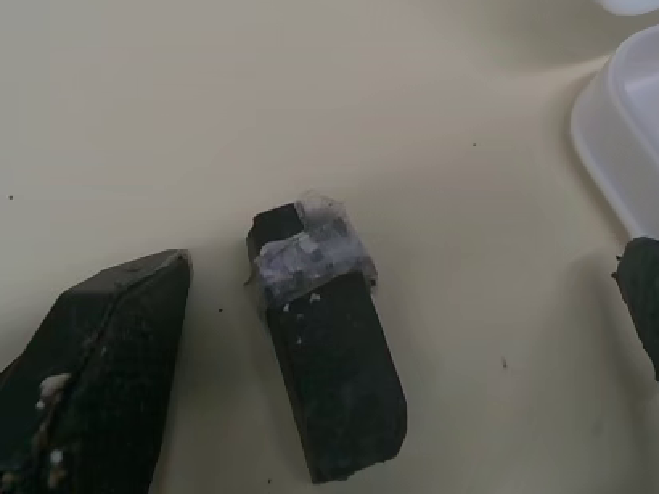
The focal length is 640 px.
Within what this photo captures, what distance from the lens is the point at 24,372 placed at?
0.219ft

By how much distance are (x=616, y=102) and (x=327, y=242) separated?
6.1 centimetres

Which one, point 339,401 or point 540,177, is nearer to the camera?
point 339,401

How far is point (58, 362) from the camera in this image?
67 millimetres

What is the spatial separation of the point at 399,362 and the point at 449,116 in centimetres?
5.1

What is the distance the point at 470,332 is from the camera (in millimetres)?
109

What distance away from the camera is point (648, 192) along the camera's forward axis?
0.370 ft

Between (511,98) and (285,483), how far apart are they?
85 millimetres

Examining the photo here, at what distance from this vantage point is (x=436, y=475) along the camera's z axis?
0.100 meters

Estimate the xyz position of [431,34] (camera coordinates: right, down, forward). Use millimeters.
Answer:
(22, -46, 133)

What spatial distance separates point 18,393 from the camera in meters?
0.065

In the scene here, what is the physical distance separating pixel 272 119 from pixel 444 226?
0.128 feet

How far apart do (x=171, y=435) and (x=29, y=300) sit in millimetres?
32

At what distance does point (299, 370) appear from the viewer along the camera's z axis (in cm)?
8.8

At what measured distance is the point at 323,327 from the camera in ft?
0.297

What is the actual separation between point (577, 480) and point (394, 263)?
0.150 feet

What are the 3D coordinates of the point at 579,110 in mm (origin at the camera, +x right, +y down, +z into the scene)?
(49, -27, 119)

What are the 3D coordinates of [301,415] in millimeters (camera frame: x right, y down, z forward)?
(-4, 23, 88)

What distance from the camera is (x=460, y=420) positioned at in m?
0.103

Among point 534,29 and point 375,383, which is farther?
point 534,29
